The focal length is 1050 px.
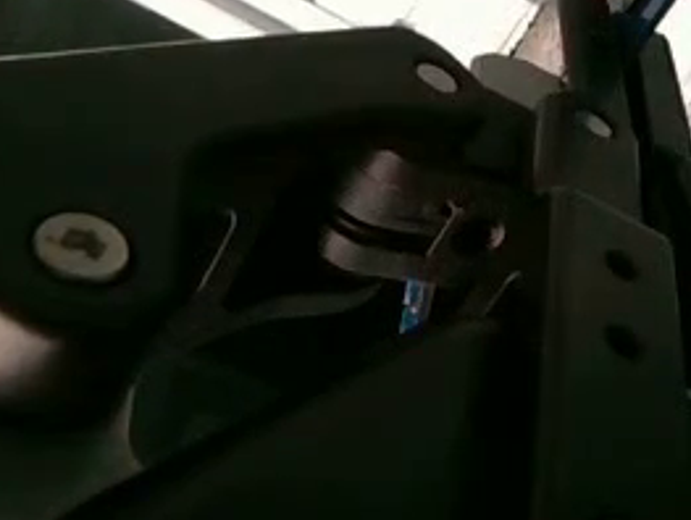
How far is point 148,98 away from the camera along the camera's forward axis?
0.10 metres

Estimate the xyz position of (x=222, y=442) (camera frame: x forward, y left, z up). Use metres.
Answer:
(0.074, 0.008, -0.012)

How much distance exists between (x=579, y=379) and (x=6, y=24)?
4.692ft

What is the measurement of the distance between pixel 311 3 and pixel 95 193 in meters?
0.33

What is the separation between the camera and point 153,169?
8.9 cm

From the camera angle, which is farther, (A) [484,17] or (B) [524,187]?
(A) [484,17]

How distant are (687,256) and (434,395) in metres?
0.05

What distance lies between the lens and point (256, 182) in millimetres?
101

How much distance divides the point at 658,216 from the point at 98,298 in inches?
2.86

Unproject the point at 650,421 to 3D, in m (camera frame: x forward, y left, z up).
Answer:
(0.080, -0.024, -0.013)

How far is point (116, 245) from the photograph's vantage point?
8.1 centimetres

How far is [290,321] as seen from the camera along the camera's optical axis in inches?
4.42

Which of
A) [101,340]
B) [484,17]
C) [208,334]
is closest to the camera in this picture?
[101,340]

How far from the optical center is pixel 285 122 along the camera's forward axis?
10.1 centimetres

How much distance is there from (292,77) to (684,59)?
319mm

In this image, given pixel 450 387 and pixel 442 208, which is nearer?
pixel 450 387

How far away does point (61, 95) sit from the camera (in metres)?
0.09

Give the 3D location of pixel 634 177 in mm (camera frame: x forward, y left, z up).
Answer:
(118, -33, 9)

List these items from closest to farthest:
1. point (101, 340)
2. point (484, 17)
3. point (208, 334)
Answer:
point (101, 340) → point (208, 334) → point (484, 17)

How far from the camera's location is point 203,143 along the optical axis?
94 millimetres

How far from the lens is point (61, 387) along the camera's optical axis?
7.7cm
